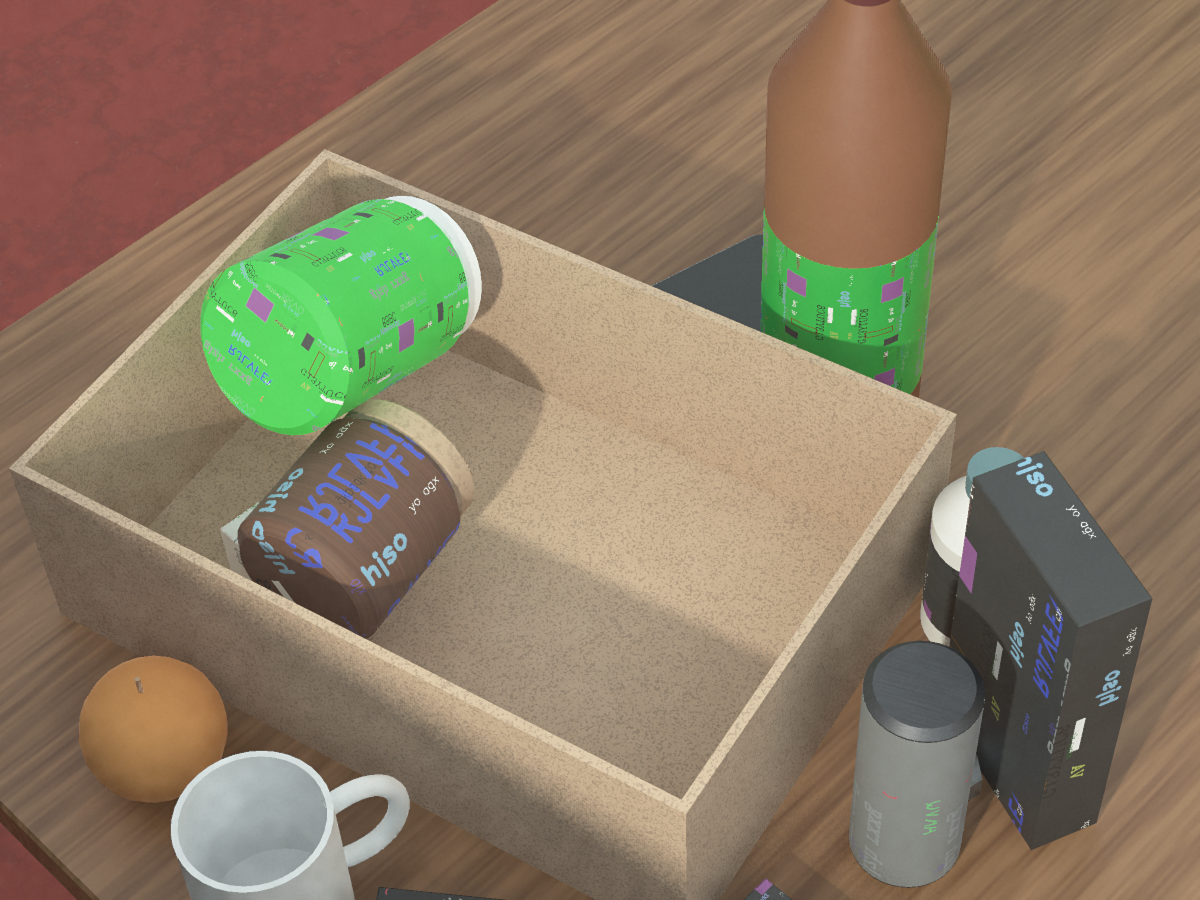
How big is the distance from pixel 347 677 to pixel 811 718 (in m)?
0.223

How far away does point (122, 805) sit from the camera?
45.11 inches

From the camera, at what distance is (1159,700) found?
1.165 metres

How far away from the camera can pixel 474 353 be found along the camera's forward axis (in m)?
1.317

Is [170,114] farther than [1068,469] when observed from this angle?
Yes

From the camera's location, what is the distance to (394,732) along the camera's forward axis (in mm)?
1097

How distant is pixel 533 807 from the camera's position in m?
1.071

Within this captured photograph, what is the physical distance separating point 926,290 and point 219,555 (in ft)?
1.302

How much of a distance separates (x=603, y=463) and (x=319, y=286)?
230 mm

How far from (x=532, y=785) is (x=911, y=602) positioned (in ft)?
0.835

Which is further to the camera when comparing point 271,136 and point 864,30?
point 271,136

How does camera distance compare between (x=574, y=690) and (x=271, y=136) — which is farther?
(x=271, y=136)

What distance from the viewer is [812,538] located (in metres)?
1.234

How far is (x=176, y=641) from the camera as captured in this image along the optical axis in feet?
3.819

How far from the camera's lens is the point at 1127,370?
1.306 m

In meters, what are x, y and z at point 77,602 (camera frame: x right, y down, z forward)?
(-0.269, 0.078, 1.199)

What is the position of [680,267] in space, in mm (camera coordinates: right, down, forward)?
(47, -107, 1369)

